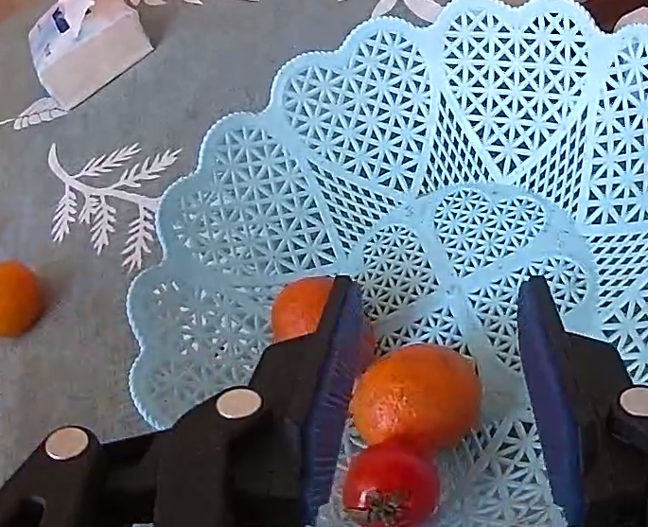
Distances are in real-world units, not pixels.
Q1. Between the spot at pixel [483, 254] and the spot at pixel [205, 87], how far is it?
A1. approx. 0.241 m

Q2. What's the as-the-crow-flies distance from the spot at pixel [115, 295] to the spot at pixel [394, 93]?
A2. approx. 0.172 m

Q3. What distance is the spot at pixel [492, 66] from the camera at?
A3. approx. 0.224 m

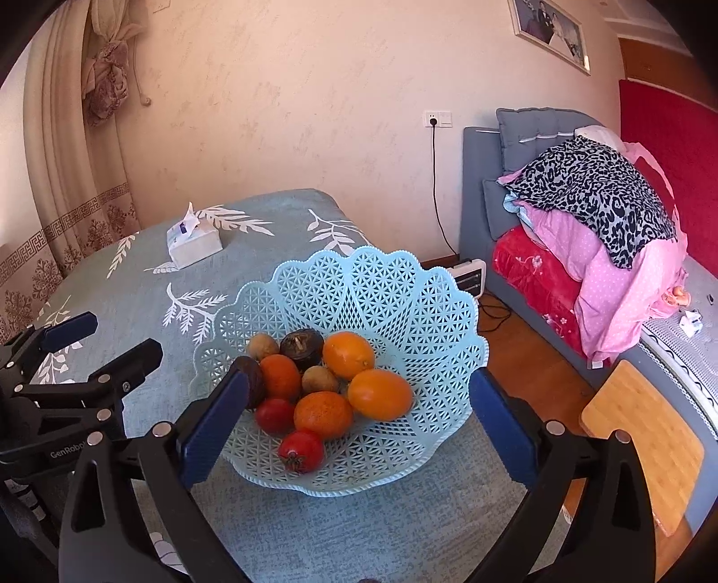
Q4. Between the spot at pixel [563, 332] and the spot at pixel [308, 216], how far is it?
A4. approx. 1.113 m

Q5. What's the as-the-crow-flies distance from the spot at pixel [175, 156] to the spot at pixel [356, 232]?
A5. approx. 1.049 m

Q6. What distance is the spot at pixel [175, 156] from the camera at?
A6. approx. 0.907 m

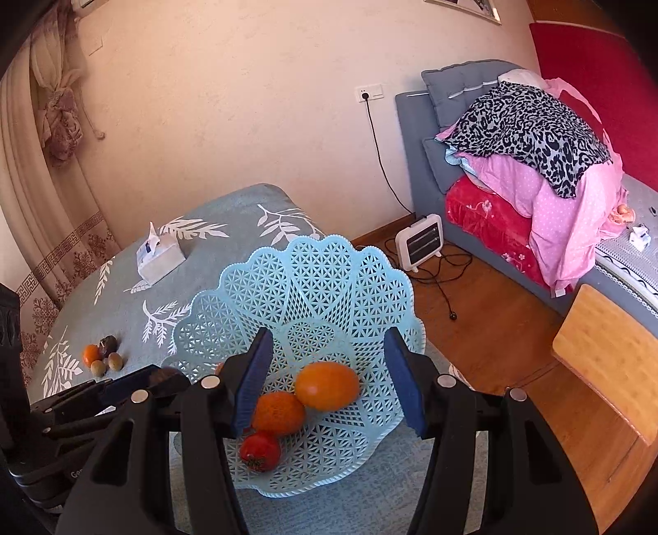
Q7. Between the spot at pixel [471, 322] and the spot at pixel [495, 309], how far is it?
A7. approx. 0.144 m

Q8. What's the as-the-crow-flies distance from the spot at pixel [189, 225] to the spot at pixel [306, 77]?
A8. approx. 0.987 m

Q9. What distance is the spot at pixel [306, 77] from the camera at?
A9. approx. 0.986 m

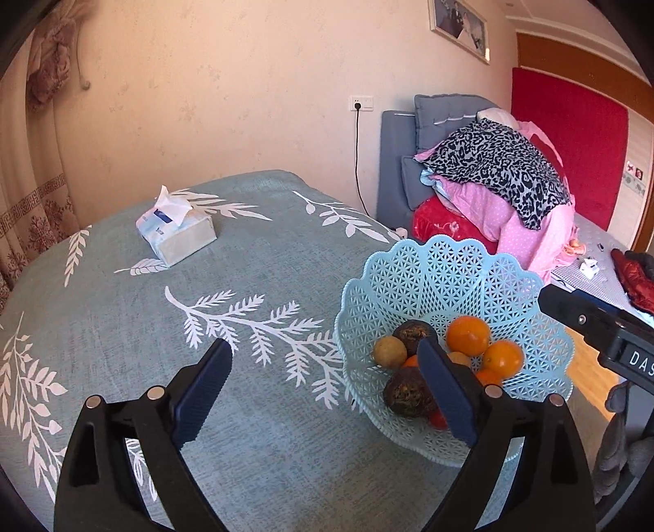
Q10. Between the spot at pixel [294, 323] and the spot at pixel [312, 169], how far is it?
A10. approx. 1.188 m

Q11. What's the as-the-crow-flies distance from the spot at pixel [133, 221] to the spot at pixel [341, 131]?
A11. approx. 1.184 m

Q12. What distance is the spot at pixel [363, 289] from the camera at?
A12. approx. 0.216 m

